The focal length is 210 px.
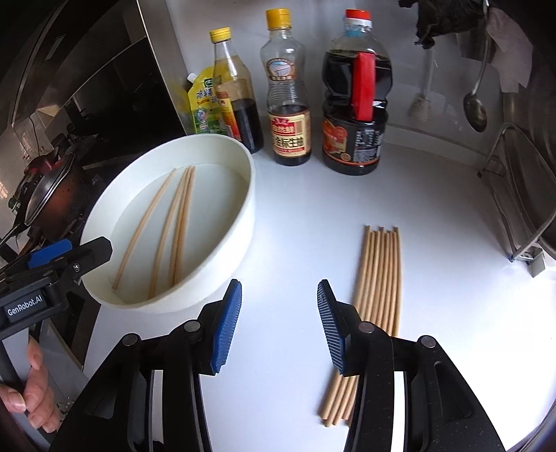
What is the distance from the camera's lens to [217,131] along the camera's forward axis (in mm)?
418

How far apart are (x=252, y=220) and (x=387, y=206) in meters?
0.199

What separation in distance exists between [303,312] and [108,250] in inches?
7.80

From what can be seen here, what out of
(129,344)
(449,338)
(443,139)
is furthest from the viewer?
(443,139)

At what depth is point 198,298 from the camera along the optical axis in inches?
8.60

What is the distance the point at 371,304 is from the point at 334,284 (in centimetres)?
4.9

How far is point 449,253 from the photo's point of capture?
0.232 m

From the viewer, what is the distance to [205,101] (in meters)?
0.376

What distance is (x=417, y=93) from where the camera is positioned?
10.54 inches

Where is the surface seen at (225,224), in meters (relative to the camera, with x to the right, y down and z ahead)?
(-0.071, -0.016, 0.272)

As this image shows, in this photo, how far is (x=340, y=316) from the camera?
83mm

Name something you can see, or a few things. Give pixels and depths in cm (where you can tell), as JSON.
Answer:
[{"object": "round white basin", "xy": [240, 222], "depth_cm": 20.1}, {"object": "metal dish rack", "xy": [502, 216]}]

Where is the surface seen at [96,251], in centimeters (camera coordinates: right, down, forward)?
(-12.8, 1.0, 10.8)

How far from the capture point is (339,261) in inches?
9.91

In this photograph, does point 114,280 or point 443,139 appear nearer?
point 114,280

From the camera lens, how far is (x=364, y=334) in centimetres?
7.1

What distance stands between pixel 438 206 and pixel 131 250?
1.608 feet

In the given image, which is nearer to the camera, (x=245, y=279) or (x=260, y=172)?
(x=245, y=279)
